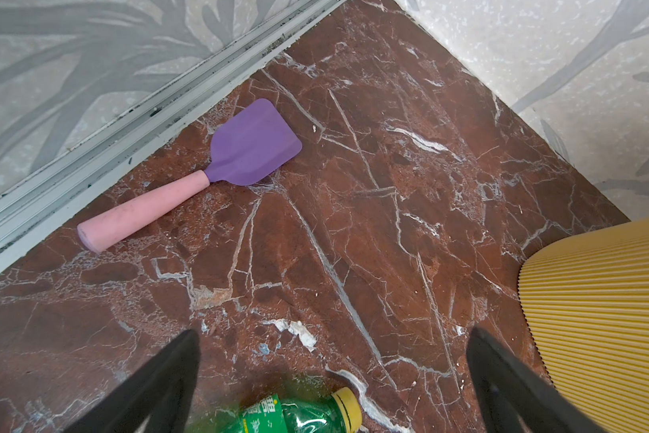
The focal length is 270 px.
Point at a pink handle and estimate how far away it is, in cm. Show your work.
Location: (112, 226)
Opposite edges: (138, 196), (150, 222)
Size in pixels = √((150 − 138)² + (222 − 196)²) = 29 px
True size ≈ 2.3 cm
Depth = focal length × true size / size in pixels = 270 × 2.3 / 29 = 21.4 cm
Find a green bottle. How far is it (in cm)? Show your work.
Location: (276, 415)
Opposite edges: (244, 410), (360, 410)
Size in pixels = 360 − 244 = 116 px
True size ≈ 9.5 cm
Depth = focal length × true size / size in pixels = 270 × 9.5 / 116 = 22.1 cm
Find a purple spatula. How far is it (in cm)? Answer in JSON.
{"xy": [255, 141], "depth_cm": 28.5}
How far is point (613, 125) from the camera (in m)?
0.43
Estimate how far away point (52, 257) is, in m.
0.22
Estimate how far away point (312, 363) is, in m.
0.25
